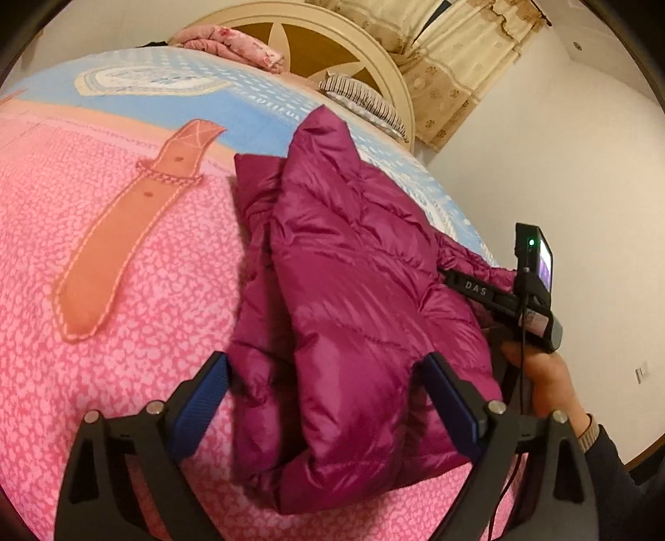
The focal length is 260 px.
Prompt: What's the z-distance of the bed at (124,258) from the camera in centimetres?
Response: ~10.2 cm

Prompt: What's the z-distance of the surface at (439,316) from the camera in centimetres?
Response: ~17.2 cm

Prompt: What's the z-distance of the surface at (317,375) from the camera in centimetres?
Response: ~8.2 cm

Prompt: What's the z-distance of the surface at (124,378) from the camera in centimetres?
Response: ~7.3 cm

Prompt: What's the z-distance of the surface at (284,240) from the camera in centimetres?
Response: ~12.5 cm

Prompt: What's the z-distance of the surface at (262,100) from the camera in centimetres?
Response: ~43.0 cm

